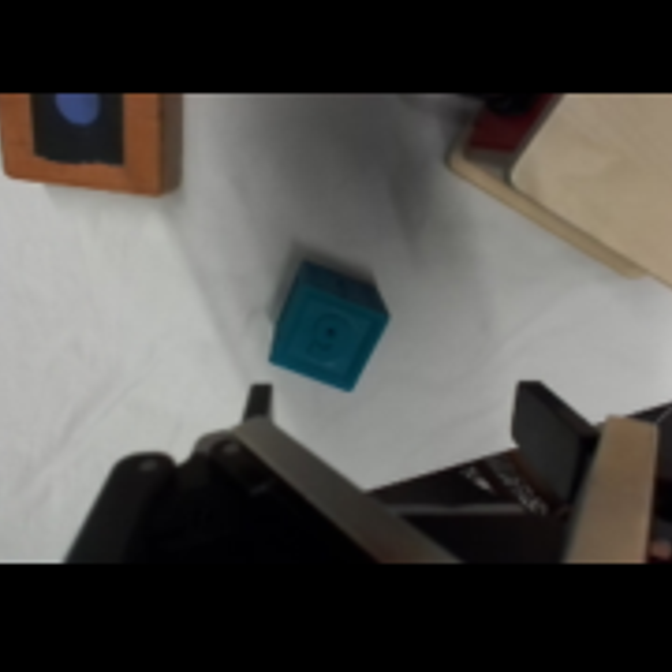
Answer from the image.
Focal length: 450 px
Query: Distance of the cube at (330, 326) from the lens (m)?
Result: Roughly 0.267 metres.
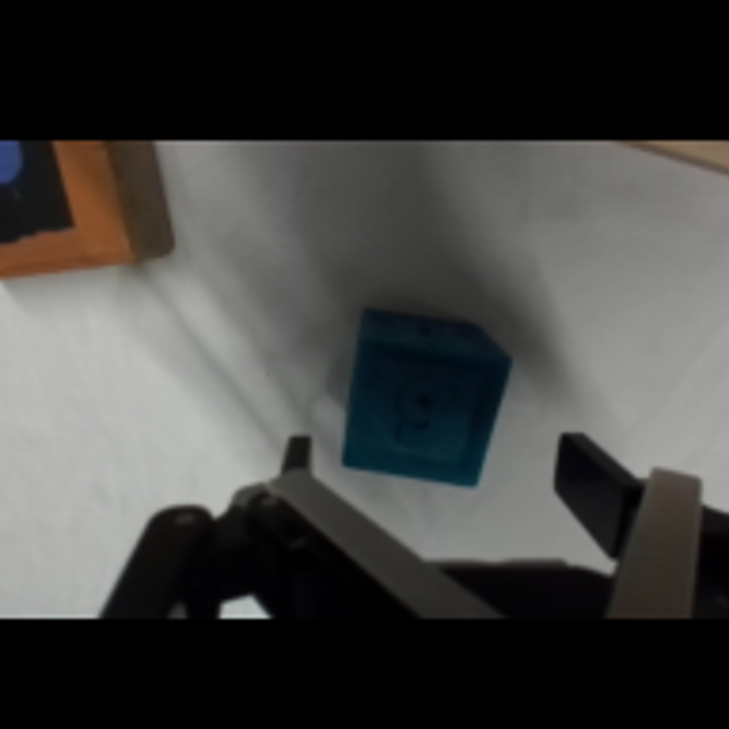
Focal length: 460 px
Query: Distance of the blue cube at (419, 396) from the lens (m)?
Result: Roughly 0.177 metres.
